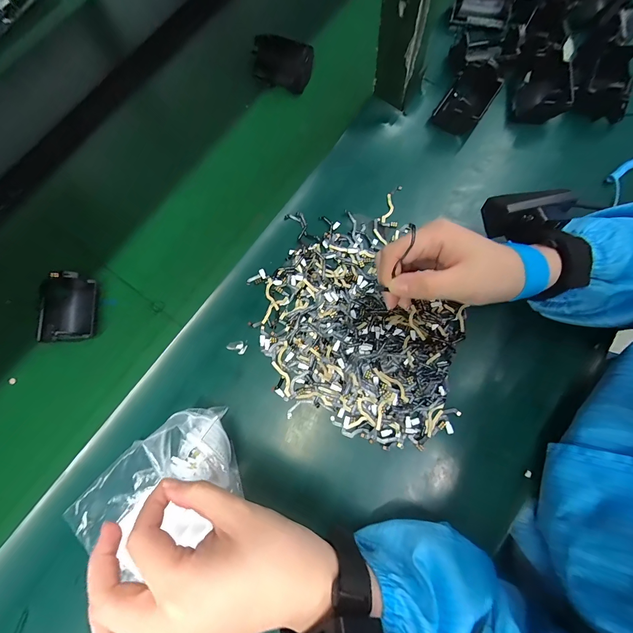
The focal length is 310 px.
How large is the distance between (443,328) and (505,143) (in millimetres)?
248

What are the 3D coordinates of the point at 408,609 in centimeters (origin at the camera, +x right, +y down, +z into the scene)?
(6.0, 19.2, 20.3)

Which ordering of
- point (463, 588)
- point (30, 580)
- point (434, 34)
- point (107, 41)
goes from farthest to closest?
point (107, 41) → point (434, 34) → point (30, 580) → point (463, 588)

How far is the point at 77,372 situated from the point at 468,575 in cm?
48.5

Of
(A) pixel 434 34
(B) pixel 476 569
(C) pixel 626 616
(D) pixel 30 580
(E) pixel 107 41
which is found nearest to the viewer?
(C) pixel 626 616

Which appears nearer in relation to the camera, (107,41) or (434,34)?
(434,34)

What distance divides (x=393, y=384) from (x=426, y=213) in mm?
198

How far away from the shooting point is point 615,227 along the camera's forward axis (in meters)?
0.25

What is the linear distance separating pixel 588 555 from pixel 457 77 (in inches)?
18.94

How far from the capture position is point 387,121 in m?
0.38

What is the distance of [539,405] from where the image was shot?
30.3 centimetres

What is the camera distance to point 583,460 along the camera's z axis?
0.754 ft

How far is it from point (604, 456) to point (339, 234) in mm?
290

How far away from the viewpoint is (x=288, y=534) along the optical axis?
0.20m

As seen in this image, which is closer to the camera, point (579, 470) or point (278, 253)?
point (579, 470)

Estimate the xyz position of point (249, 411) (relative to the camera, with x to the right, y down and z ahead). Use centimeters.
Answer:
(-6.7, 9.5, 30.9)

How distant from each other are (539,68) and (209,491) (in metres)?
0.55

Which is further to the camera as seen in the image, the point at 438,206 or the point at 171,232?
the point at 171,232

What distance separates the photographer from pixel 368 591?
192mm

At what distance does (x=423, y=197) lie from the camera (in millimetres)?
357

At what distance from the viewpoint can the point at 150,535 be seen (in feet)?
0.59

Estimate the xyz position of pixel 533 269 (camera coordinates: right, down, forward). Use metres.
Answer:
(0.164, -0.036, 0.234)

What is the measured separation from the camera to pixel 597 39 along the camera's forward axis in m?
0.35
